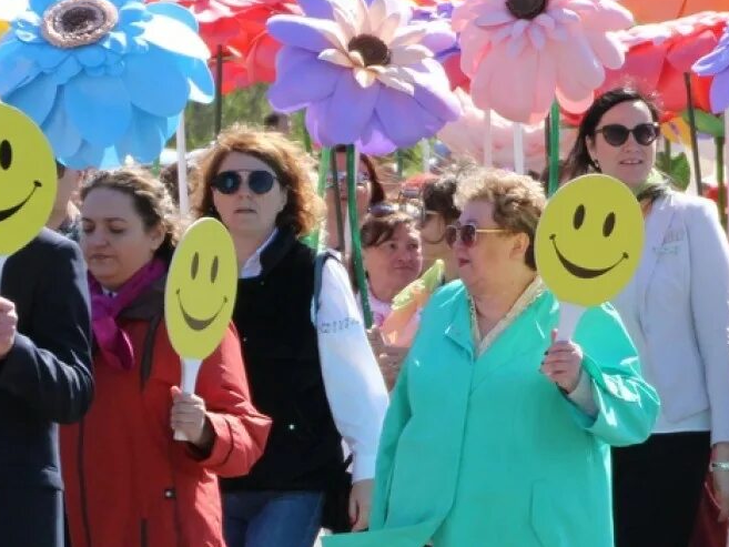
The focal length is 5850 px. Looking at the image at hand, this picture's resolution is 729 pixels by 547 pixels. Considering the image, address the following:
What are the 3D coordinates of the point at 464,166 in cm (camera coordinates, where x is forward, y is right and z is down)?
(2093, 36, -38)

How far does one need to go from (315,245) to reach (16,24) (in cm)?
282

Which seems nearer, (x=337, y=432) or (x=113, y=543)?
(x=113, y=543)

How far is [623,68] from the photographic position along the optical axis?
60.6 feet

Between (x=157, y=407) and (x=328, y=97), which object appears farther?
(x=328, y=97)

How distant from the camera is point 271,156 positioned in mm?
15261

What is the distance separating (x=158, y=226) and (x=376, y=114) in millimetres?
3702

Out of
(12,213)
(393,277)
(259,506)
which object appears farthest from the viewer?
(393,277)

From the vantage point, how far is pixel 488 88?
699 inches

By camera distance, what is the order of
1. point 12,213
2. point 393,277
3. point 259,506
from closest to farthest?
point 12,213 → point 259,506 → point 393,277

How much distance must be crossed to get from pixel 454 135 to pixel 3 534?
9763 millimetres

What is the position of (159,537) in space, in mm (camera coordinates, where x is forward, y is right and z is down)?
(13006, -457, 587)

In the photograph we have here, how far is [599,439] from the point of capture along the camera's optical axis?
46.8 feet

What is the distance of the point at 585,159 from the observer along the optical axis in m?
16.5

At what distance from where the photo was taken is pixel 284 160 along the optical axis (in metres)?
15.3

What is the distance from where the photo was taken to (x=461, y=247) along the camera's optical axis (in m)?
14.5

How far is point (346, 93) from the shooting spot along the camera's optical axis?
1701 cm

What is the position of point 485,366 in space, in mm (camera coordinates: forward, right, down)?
(14290, 295, 228)

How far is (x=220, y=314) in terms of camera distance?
13.0m

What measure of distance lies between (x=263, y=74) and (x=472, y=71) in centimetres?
182

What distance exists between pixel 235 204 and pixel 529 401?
1369 mm

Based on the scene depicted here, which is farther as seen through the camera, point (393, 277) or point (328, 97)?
point (393, 277)

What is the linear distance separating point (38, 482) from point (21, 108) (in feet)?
6.88
